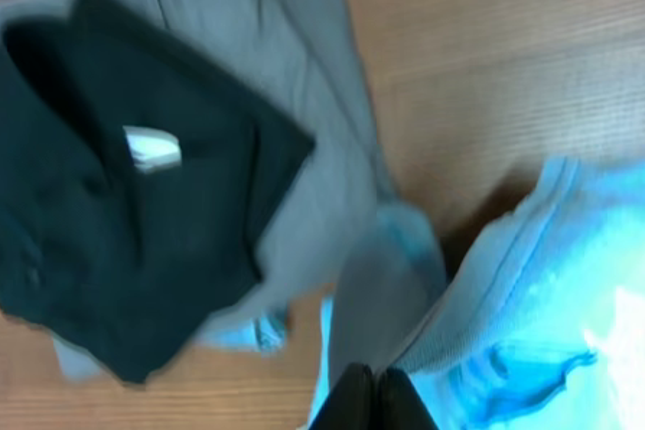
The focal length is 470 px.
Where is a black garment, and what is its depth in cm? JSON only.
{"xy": [106, 247], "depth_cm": 26.8}
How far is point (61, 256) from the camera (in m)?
0.274
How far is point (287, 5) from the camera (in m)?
0.300
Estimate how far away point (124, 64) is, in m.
0.260
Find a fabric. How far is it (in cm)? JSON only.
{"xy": [256, 12], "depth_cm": 27.9}
